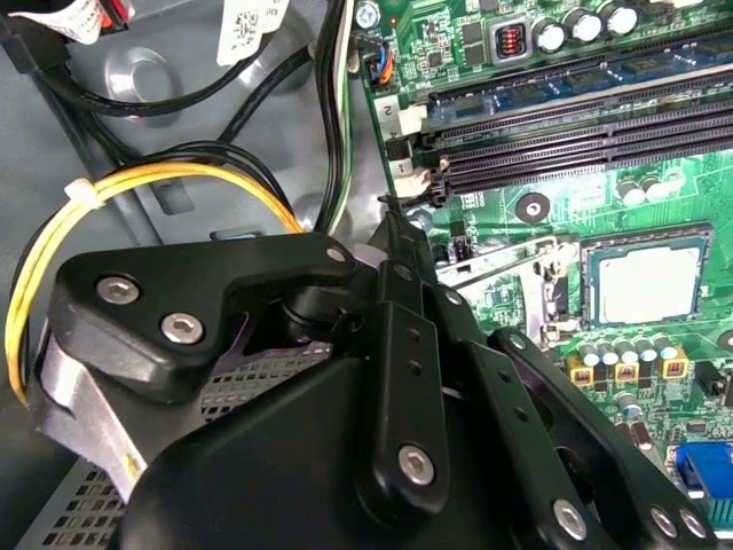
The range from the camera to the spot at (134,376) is 7 centimeters.
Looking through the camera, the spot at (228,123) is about 17 centimeters away.
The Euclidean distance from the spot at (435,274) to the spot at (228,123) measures 10 centimeters.
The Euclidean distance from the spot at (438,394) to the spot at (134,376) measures 5 centimeters.
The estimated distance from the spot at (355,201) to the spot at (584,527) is 14 centimeters.
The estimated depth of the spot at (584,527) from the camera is 7 centimeters.
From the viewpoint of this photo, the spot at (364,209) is 18 centimeters away.
